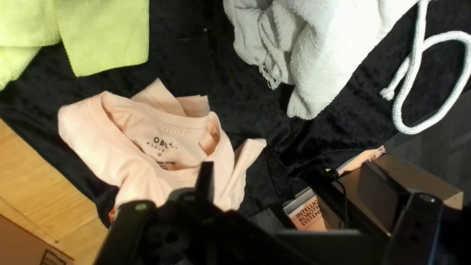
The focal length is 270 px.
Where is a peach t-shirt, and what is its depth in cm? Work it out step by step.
Location: (142, 138)
Opposite edges: (65, 142), (265, 146)
Size in pixels = √((265 - 65)² + (146 - 142)²) = 200 px
True size ≈ 25.9 cm
Distance from the camera = focal length · true size / size in pixels = 270 · 25.9 / 200 = 35.0 cm
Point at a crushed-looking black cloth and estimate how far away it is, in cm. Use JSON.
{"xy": [198, 66], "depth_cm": 35.1}
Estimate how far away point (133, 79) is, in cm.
33.0
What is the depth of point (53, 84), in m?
0.309
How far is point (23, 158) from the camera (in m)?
0.334
